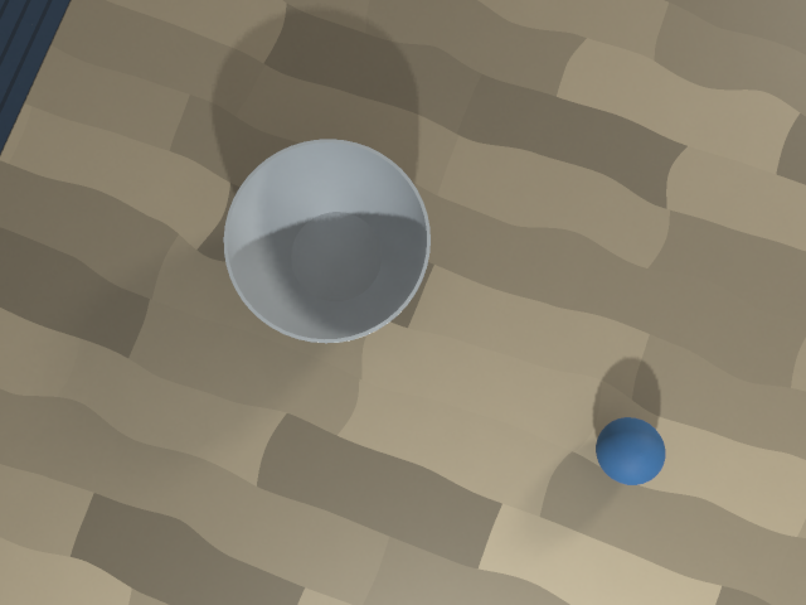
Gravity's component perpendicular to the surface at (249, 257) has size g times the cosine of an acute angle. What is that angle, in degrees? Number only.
64
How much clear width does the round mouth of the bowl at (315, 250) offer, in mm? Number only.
118
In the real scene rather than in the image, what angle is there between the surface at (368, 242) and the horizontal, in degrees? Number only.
0
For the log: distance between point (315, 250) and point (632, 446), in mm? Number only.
237
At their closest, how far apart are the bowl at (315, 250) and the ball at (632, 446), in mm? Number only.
148
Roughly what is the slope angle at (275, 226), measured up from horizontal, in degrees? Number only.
50
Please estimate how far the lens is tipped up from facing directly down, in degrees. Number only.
6
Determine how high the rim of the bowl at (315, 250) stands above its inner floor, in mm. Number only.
57
